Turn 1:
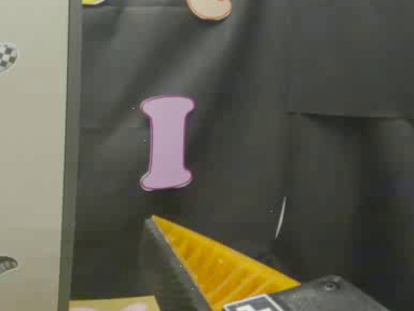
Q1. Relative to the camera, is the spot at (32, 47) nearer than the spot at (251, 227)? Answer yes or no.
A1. yes

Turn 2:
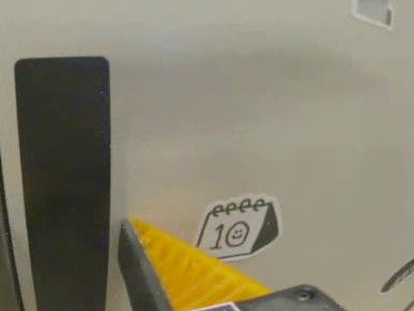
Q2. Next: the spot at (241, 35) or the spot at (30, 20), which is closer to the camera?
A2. spot at (30, 20)

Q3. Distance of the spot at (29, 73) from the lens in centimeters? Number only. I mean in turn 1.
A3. 36.9

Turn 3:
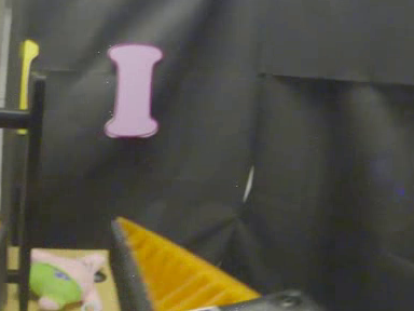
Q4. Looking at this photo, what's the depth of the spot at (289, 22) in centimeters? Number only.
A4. 90.7

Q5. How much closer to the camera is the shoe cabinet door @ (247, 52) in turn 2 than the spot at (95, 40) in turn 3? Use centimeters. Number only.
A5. 68.9

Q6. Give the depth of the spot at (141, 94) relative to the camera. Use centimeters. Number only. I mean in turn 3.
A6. 92.1

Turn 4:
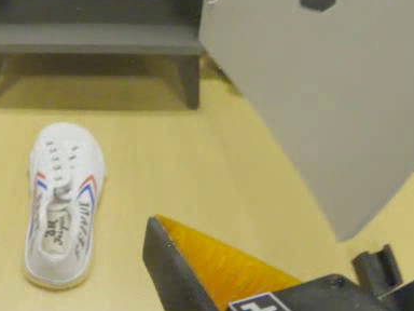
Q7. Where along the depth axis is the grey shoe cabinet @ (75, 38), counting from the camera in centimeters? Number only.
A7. 42.8

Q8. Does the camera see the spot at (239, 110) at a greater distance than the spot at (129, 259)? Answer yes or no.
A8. yes

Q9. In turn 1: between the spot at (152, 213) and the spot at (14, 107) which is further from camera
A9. spot at (152, 213)

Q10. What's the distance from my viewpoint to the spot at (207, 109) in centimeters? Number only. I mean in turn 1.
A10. 104.6

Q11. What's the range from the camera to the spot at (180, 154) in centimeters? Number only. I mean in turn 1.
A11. 105.7

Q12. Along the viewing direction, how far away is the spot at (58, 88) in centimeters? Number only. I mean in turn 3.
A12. 81.9

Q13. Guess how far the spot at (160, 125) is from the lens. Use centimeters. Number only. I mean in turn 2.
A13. 14.0

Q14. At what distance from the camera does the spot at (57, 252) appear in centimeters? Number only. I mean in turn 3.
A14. 84.9

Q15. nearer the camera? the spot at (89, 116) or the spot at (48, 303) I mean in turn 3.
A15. spot at (48, 303)

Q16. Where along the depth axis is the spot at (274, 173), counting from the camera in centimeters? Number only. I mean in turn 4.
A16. 48.1

